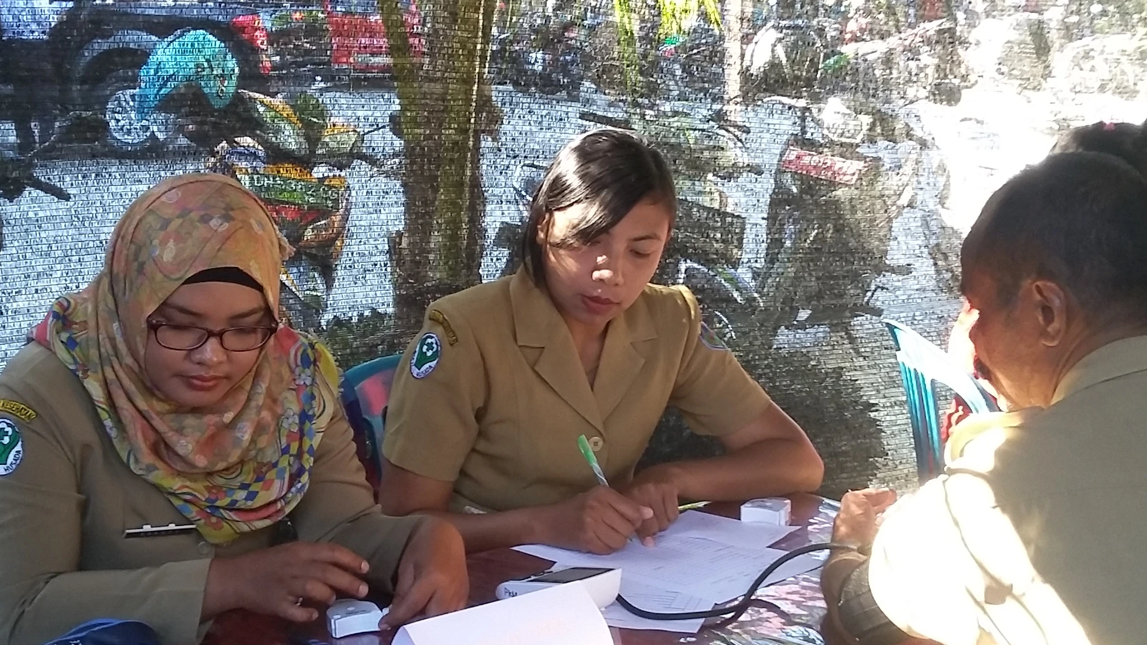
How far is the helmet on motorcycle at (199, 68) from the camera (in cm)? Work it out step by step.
Opposite edges: (139, 74), (239, 74)
Physical span ≈ 17.4 cm
Apparent span = 239 - 139 = 100 px
Focal length ≈ 1460 px
Depth = focal length · physical span / apparent span = 1460 · 17.4 / 100 = 254.0 cm
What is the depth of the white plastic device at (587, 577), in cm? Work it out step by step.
Opposite edges: (499, 585), (618, 591)
Physical span ≈ 15.0 cm
Apparent span = √((618 - 499)² + (591 - 585)²) = 119 px
Depth = focal length · physical span / apparent span = 1460 · 15.0 / 119 = 184.0 cm
